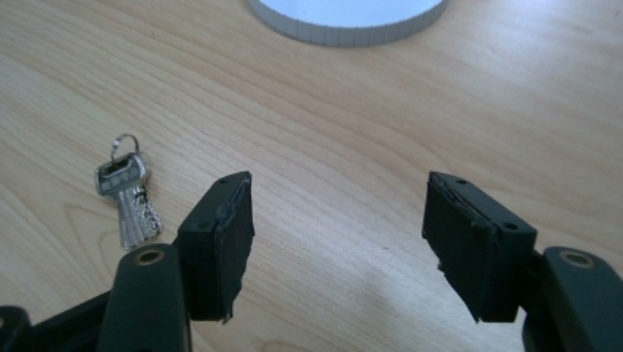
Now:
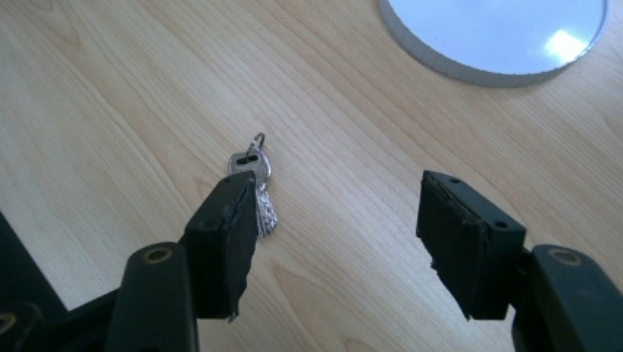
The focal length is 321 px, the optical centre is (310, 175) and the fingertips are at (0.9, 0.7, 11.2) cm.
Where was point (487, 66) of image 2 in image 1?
[357, 22]
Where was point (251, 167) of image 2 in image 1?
[120, 172]
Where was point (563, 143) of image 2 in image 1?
[458, 76]
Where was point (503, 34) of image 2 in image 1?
out of view
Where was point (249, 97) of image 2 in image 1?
[123, 110]
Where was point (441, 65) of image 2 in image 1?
[317, 35]
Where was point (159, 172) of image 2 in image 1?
[18, 208]
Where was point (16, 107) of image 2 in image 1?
out of view
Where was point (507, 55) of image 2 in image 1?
[376, 11]
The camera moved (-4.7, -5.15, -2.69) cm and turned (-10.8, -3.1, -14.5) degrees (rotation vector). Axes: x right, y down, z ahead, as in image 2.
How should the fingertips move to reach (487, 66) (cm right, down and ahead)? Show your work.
Match in image 1: (357, 22)
Lens distortion: small
Corrected for the turn = (357, 22) rotated by (10.8, 3.1, 14.5) degrees = (431, -41)
Shift in y = -41 - 66 = -107 px
Pixels from centre = -41 - 175 = -216 px
Depth = (focal length * move down - pixels from centre * move ahead) / shift = (321 * (-5.15) - (-216) * (-2.69)) / (-107) = (-1653.15 - 581.04) / (-107) = -2234.19 / (-107) = 20.9 cm
Right of the camera = (x - centre x) * depth / focal length = (487 - 310) * 20.9 / 321 = 11.5 cm
Down from the camera = (y - centre y) * depth / focal length = (66 - 175) * 20.9 / 321 = -7.1 cm
Offset = (right, down, depth) - fingertips = (11.5, -7.1, 20.9) - (0.9, 0.7, 11.2) = (10.6, -7.8, 9.7) cm
Between the fingers? no
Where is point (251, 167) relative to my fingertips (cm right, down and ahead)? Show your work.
Match in image 1: (120, 172)
Lens distortion: small
Corrected for the turn = (120, 172) rotated by (10.8, 3.1, 14.5) degrees = (151, 66)
Shift in y = 66 - 167 = -101 px
Pixels from centre = 66 - 175 = -109 px
Depth = (focal length * move down - pixels from centre * move ahead) / shift = (321 * (-5.15) - (-109) * (-2.69)) / (-101) = (-1653.15 - 293.21) / (-101) = -1946.36 / (-101) = 19.3 cm
Right of the camera = (x - centre x) * depth / focal length = (251 - 310) * 19.3 / 321 = -3.5 cm
Down from the camera = (y - centre y) * depth / focal length = (167 - 175) * 19.3 / 321 = -0.5 cm
Offset = (right, down, depth) - fingertips = (-3.5, -0.5, 19.3) - (0.9, 0.7, 11.2) = (-4.4, -1.2, 8.1) cm
Between the fingers? no
